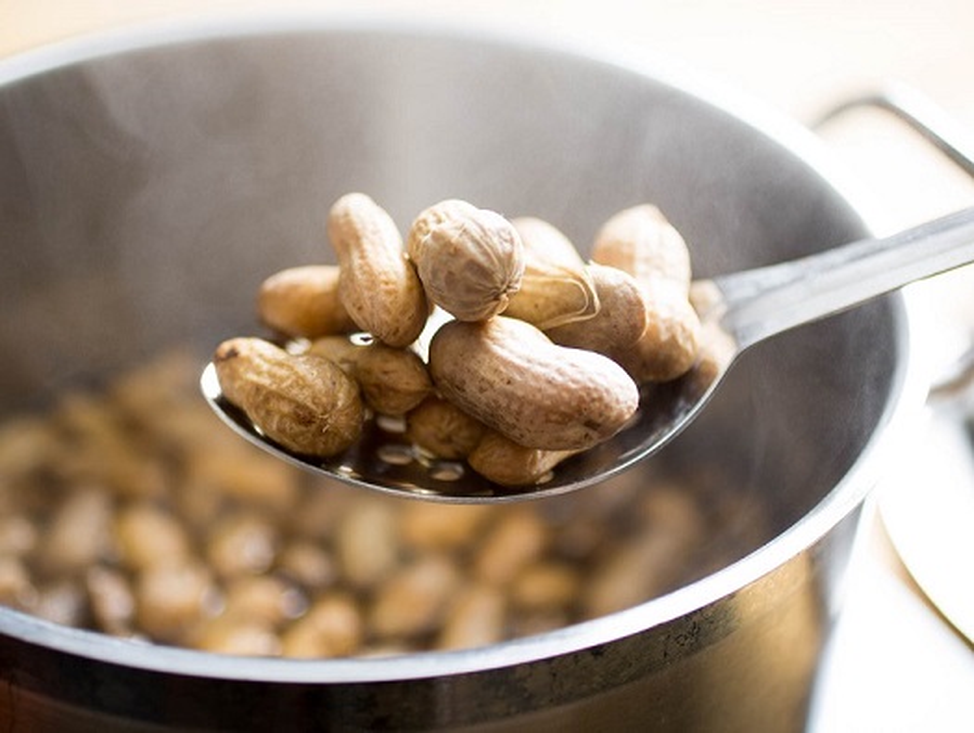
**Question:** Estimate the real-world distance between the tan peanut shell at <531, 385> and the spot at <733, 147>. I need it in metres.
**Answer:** 0.099 m.

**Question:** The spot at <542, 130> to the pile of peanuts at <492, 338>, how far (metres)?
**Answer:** 0.108 m.

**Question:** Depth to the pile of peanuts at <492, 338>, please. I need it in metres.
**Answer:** 0.363 m.

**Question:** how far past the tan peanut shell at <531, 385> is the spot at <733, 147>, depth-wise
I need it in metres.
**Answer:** 0.072 m.

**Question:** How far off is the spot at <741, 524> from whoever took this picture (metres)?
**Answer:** 0.427 m.

